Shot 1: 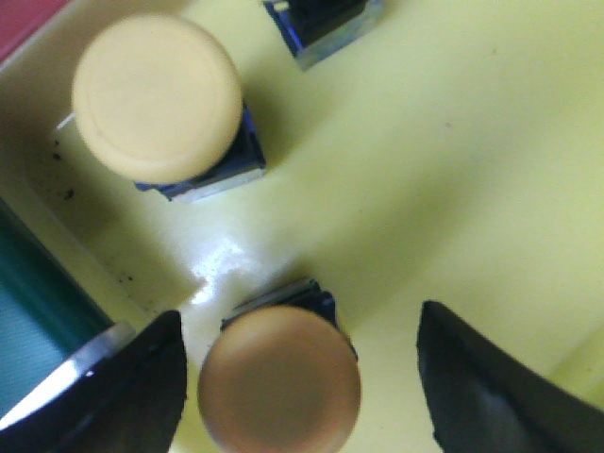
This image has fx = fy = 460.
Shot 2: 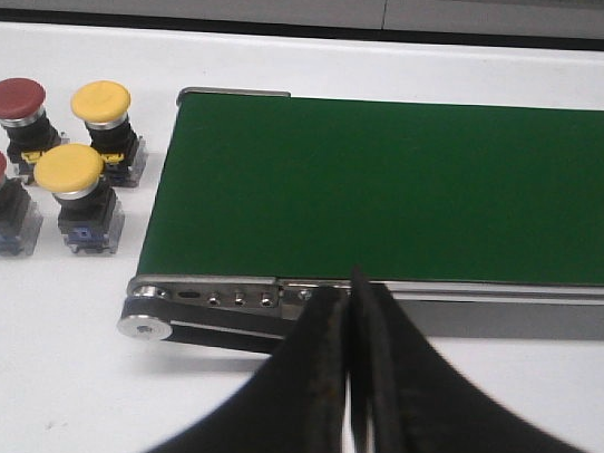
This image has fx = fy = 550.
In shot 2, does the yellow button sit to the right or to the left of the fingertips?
Left
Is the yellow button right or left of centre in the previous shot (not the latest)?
Left
